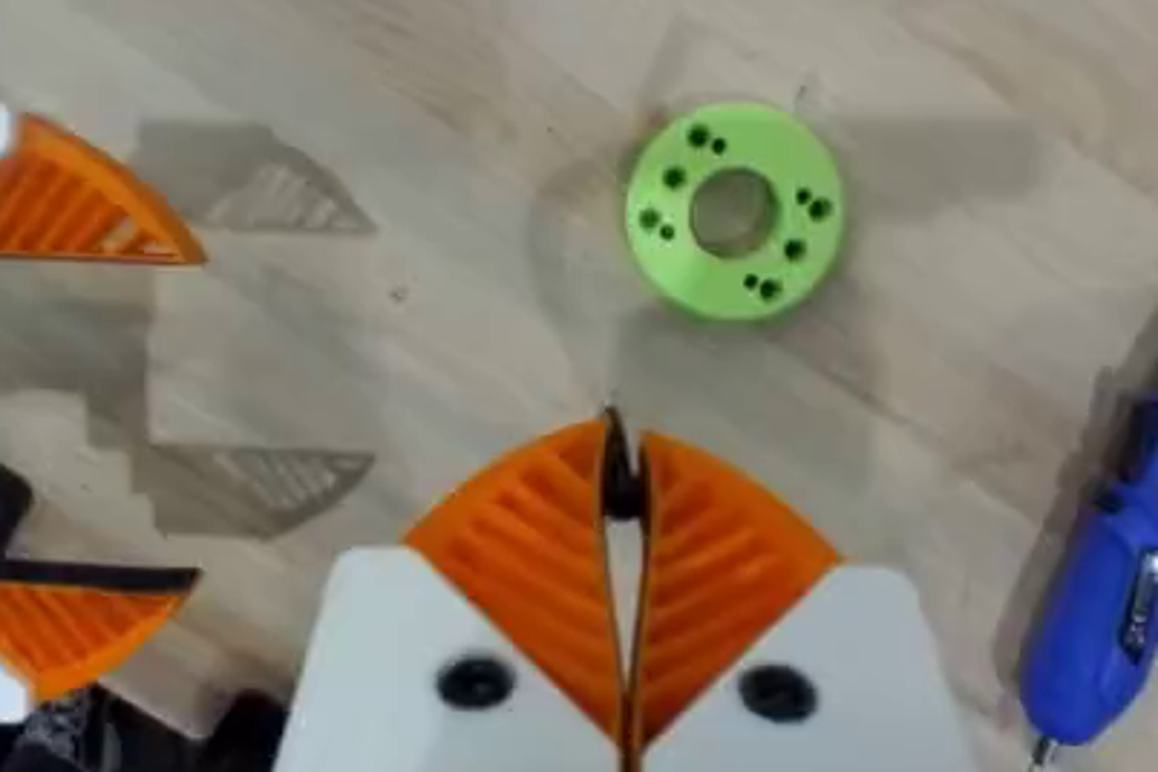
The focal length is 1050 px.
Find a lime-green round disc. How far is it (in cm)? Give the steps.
Location: (738, 136)
Edge pixels: (626, 211), (842, 211)
Size in the image = 842 − 626 = 216 px
Real size ≈ 8.9 cm
Distance = focal length × real size ÷ size in the image = 1050 × 8.9 ÷ 216 = 43.3 cm
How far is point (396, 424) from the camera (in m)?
0.474
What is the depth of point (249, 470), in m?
0.480
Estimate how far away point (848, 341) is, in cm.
46.2
